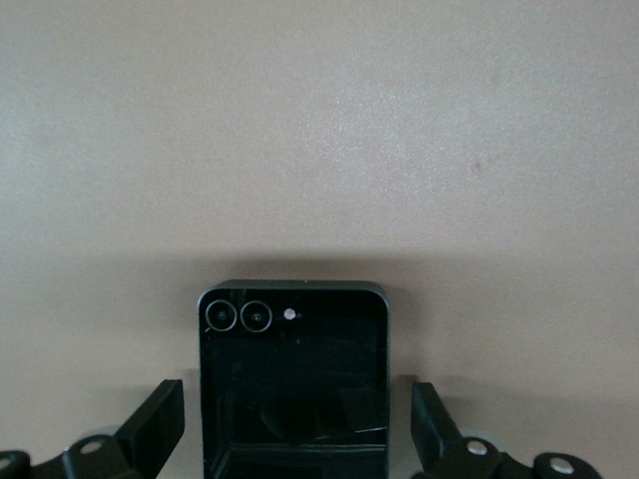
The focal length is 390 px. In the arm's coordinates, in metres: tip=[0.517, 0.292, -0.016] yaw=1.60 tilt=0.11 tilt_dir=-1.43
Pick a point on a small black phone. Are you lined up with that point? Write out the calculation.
Small black phone: at (294, 351)
Where the gripper would land: (298, 390)
Gap right in the picture: about 0.003 m
Gap up in the picture: about 0.026 m
Picture right, in the arm's axes = (cos(yaw), sin(yaw)) = (cos(1.60), sin(1.60)) = (-0.029, 1.000)
Picture up, in the arm's axes = (-sin(yaw), cos(yaw)) = (-1.000, -0.029)
Move = gap right * picture right + gap up * picture up = 0.003 * (-0.029, 1.000) + 0.026 * (-1.000, -0.029) = (-0.026, 0.002) m
Target = tip + move = (0.517, 0.292) + (-0.026, 0.002) = (0.491, 0.294) m
Length of the move = sqrt((-0.026)^2 + 0.002^2) = 0.026 m
Lined up (within 0.02 m)? 0.026 >= 0.02, so no
